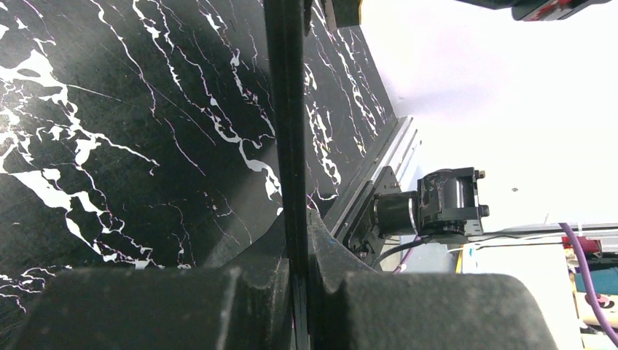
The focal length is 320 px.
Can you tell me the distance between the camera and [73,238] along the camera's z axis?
18.2 cm

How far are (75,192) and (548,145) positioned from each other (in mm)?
719

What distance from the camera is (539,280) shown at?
249.8 cm

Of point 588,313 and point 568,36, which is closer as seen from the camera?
point 568,36

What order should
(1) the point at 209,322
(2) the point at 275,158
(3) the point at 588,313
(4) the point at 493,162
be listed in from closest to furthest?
(1) the point at 209,322
(2) the point at 275,158
(4) the point at 493,162
(3) the point at 588,313

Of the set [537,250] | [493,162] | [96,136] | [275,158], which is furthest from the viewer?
[537,250]

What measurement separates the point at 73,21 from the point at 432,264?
2.151 ft

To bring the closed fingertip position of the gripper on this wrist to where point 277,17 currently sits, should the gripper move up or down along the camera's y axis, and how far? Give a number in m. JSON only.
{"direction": "up", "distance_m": 0.041}

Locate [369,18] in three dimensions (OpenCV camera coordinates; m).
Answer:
(0.123, -0.294, 0.578)

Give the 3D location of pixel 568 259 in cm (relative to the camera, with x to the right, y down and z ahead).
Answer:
(223.4, 69.1, 262.3)

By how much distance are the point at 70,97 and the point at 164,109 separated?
2.40 inches

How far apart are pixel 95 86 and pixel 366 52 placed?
1.508 ft

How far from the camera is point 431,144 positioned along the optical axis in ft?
2.264

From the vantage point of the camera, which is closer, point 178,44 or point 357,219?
point 178,44

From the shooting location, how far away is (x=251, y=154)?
0.994 ft

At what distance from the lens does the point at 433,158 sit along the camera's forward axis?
27.88 inches

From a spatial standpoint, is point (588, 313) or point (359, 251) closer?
point (359, 251)

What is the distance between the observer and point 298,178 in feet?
0.216

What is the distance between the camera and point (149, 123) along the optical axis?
23.0 centimetres

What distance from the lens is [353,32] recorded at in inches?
20.76

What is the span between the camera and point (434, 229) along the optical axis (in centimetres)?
38.7

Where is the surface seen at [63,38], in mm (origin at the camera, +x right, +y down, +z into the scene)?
(-150, -88, 195)

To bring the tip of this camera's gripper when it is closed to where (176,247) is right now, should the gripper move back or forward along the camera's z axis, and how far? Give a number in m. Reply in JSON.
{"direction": "forward", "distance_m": 0.081}

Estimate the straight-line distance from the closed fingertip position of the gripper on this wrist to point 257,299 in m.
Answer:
0.106

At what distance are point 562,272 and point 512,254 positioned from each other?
39.9cm

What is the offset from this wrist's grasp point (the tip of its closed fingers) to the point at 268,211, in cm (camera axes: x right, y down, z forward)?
(-3.2, 1.5, 15.9)

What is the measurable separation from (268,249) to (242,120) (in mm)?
228
